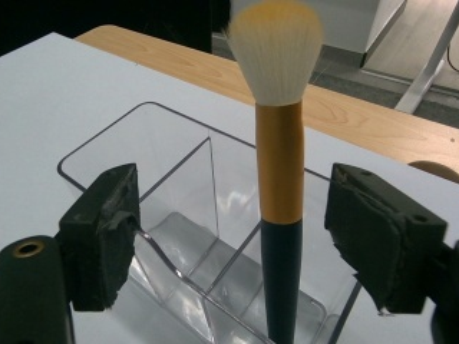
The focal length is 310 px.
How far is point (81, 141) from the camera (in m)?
0.308
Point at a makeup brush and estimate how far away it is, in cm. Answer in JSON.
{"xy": [273, 33], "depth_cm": 9.0}
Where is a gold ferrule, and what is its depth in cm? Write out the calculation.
Location: (280, 129)
Edges: (257, 162), (303, 162)
Apparent span = 303 - 257 = 46 px
Real span ≈ 1.6 cm
Distance from the camera = focal length × real span / apparent span = 310 × 1.6 / 46 = 10.8 cm
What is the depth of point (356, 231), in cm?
8.4
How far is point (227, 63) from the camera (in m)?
0.425
